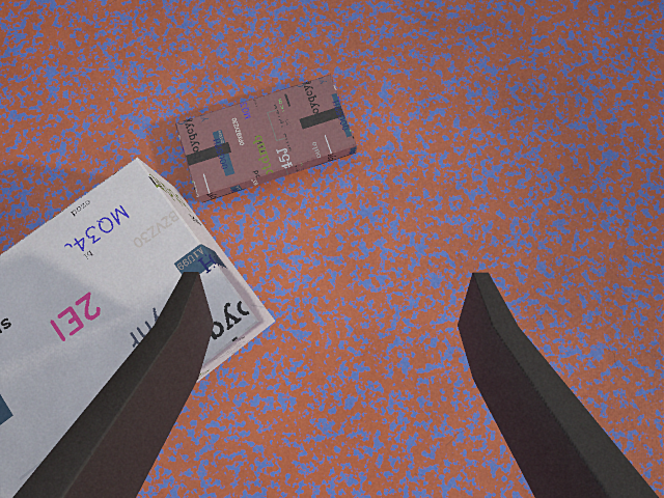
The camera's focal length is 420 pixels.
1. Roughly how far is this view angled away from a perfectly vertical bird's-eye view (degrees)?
10 degrees
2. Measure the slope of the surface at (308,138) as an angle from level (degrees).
0 degrees
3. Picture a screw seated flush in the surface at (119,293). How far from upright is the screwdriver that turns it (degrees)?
0 degrees
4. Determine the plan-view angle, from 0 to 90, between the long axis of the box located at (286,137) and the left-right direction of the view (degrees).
19 degrees
